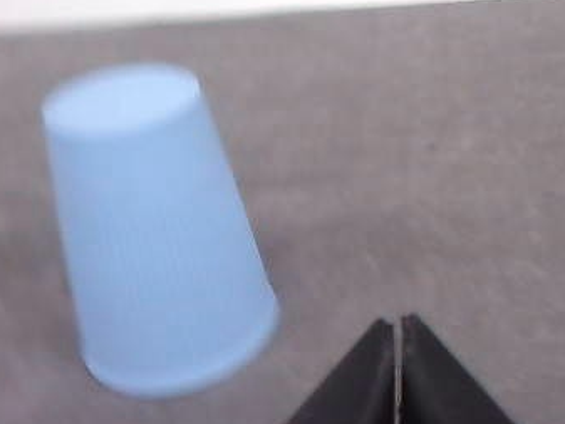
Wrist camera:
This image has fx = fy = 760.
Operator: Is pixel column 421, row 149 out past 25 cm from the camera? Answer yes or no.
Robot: yes
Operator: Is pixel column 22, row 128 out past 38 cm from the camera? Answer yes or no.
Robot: yes
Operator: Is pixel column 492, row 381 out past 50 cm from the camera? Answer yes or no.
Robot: no
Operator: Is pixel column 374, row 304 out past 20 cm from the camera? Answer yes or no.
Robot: yes
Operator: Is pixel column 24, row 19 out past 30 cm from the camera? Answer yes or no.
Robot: yes
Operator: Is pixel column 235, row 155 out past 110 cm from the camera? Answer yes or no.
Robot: no
